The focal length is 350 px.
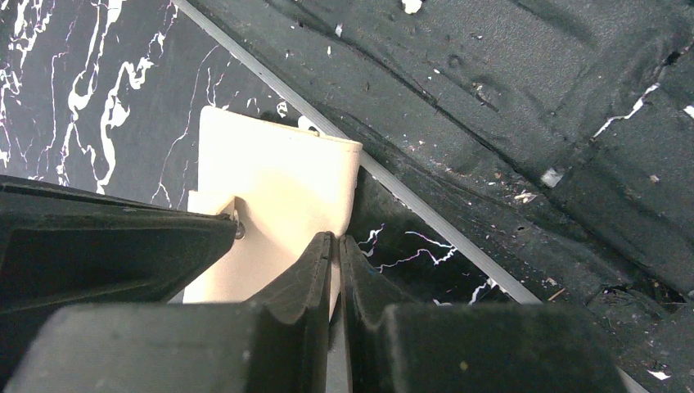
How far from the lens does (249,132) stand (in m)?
0.145

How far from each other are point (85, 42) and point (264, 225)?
0.185 meters

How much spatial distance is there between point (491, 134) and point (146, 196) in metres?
0.197

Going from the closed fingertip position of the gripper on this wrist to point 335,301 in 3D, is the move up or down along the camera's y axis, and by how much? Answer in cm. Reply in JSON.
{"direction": "down", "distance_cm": 2.7}

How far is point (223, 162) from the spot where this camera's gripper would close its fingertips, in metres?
0.059

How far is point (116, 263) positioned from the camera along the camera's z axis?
0.354 ft

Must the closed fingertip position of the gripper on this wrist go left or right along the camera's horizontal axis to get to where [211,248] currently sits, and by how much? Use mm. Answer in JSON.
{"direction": "left", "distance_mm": 49}

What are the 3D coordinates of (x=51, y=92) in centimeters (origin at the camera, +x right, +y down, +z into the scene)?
(-20.9, -7.8, 25.2)

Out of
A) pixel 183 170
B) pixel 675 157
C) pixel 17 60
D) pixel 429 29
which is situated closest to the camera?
pixel 675 157

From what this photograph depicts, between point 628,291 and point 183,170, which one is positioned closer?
point 628,291

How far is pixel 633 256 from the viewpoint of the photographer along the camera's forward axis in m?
0.109

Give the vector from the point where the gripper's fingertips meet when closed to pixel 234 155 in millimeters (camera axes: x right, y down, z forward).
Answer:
(-43, -37, 2)

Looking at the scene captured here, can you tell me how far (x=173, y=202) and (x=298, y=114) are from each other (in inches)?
3.99

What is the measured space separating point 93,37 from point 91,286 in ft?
0.620

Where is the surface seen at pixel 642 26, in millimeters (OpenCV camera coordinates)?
(84, -48, 98)

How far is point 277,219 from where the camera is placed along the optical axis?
151mm

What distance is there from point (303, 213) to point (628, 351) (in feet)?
0.413

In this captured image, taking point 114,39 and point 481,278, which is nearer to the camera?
point 481,278

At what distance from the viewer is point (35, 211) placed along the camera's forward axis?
8.5 centimetres

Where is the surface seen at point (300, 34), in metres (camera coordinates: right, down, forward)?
(-0.018, -0.076, 0.161)

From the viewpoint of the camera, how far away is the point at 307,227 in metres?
0.147

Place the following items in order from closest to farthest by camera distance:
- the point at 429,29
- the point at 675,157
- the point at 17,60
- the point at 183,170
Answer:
1. the point at 675,157
2. the point at 429,29
3. the point at 183,170
4. the point at 17,60

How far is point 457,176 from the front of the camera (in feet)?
0.465

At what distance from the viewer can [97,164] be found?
23.8cm

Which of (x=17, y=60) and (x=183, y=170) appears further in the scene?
(x=17, y=60)

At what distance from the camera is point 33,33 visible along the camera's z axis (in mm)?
251

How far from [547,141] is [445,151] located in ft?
0.124
